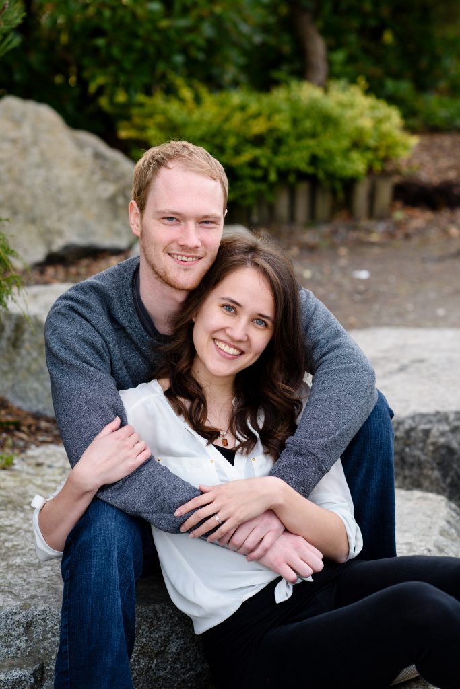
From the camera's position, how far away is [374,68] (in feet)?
35.2

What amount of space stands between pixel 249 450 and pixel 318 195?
5795 millimetres

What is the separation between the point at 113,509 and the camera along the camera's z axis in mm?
2082

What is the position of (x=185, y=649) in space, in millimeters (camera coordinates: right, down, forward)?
(-132, 905, 2439)

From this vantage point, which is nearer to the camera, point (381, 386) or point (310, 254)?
point (381, 386)

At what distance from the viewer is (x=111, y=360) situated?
2408mm

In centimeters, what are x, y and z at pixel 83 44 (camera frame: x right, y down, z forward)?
(-121, -249, 684)

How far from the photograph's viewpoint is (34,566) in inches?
99.7

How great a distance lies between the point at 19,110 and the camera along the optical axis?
5.95 metres

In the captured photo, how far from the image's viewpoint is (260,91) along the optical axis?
10156 mm

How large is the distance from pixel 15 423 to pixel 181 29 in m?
4.23

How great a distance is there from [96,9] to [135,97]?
0.78 metres

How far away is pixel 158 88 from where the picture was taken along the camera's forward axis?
24.9 ft

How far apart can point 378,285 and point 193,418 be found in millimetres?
4471

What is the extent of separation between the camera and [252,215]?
7547mm

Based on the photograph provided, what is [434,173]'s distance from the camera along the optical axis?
8.74 meters

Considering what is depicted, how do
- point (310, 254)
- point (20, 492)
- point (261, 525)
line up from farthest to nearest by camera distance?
point (310, 254), point (20, 492), point (261, 525)

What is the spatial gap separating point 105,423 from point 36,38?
585 centimetres

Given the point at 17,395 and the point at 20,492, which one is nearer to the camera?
the point at 20,492

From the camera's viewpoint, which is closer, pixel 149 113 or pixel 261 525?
pixel 261 525

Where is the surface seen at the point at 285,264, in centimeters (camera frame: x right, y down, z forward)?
(16, -23, 238)

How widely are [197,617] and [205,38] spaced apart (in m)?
5.82

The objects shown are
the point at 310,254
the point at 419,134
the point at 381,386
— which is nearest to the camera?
the point at 381,386
